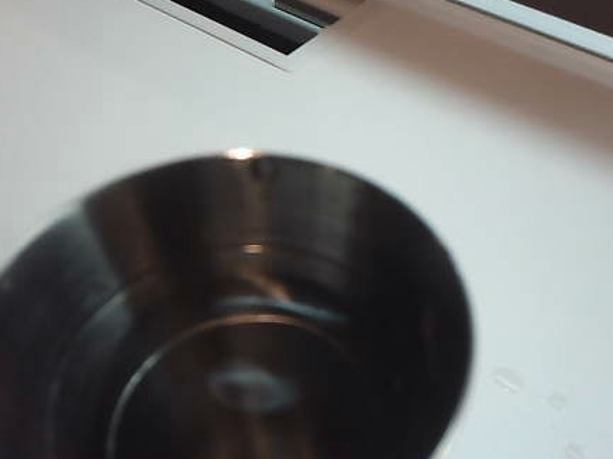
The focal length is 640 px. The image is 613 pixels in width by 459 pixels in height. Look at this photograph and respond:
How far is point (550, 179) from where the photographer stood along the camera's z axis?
14.24 inches

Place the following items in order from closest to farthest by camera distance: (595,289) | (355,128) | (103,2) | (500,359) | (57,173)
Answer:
(500,359), (595,289), (57,173), (355,128), (103,2)

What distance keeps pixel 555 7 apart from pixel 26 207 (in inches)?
14.09

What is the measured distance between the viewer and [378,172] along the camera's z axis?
0.363 meters

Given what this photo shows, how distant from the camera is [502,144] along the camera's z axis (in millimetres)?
382

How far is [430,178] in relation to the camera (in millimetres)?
361

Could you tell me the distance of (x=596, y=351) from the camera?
0.287 metres

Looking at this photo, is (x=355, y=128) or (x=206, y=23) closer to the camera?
(x=355, y=128)

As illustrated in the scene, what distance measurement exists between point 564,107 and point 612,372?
19.3 cm

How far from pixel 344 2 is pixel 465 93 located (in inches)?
5.34

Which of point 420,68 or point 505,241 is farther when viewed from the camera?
point 420,68

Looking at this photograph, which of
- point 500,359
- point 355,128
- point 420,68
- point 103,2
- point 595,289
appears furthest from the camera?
point 103,2

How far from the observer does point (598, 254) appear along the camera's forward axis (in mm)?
325

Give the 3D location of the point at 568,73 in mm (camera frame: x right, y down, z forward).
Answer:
(180, -107, 433)

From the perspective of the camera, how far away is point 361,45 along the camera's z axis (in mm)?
450

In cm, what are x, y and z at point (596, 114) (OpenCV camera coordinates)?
(18.6, -7.4, 40.3)

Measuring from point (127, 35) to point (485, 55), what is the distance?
250mm

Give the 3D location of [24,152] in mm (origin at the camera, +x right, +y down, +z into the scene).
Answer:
(-157, -43, 368)

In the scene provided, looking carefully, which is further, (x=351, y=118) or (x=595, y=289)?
(x=351, y=118)

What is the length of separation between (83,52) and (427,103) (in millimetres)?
231

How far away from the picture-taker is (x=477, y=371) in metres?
0.279

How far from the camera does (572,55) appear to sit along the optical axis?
448 millimetres

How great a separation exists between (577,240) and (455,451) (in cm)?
14.0
